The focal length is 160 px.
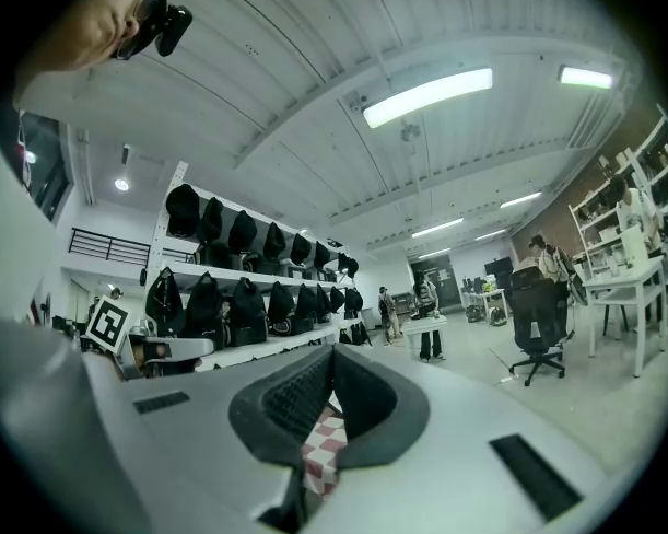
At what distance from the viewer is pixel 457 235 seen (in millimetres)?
4308

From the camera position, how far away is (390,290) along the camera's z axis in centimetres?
474.4

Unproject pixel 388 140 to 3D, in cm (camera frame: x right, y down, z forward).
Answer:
(63.8, -146.7, 158.1)

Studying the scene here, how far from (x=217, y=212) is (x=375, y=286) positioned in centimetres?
473.1

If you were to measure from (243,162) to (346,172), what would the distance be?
51.02 inches

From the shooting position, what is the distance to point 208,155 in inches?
52.16

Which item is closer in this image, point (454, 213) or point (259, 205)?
point (259, 205)

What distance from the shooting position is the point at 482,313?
3.66 m

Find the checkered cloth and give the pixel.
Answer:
[320, 456]

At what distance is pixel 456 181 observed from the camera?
6.814ft

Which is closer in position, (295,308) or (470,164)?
(295,308)

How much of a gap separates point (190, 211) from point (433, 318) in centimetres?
284.2

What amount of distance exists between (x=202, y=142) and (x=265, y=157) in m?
0.70

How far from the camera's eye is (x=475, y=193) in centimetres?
264.2

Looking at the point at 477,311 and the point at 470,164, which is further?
the point at 477,311

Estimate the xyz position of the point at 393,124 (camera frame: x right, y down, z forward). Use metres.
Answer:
(0.632, -1.518, 1.365)

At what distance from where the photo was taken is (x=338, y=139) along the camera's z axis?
1.53 m

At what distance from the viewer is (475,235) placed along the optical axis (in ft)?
13.41
